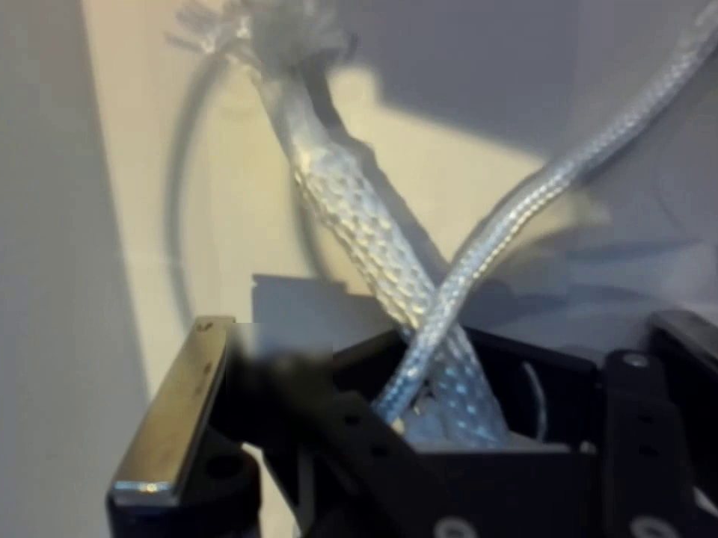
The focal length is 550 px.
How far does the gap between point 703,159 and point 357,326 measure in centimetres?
9.8

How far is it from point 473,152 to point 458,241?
2.4 centimetres

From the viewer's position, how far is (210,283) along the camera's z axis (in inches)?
7.03

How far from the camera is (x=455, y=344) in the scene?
140 mm

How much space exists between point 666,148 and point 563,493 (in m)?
0.09

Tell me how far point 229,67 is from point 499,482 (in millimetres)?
130

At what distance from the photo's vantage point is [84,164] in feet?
0.56

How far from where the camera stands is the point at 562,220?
0.477ft

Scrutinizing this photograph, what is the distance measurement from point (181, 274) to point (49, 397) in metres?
0.05

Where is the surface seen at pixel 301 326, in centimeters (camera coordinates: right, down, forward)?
(-1.9, 1.8, 17.4)

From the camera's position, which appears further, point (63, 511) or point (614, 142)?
point (63, 511)

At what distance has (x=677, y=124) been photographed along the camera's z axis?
0.436 feet

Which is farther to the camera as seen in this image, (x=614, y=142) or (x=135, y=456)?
(x=614, y=142)

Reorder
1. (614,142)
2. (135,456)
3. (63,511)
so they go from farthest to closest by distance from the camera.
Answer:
(63,511) → (614,142) → (135,456)

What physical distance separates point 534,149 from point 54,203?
137 millimetres

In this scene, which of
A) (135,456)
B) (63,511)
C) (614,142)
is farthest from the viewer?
(63,511)

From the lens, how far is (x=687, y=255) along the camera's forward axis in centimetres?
14.0

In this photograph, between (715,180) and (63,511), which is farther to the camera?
(63,511)

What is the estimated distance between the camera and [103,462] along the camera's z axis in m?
0.18

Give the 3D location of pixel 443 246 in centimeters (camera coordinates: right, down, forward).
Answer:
(2.3, -0.6, 15.3)

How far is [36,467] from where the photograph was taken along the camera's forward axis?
0.16 meters

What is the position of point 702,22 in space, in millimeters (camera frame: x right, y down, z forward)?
(74, -53, 123)

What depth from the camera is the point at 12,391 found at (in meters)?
0.15
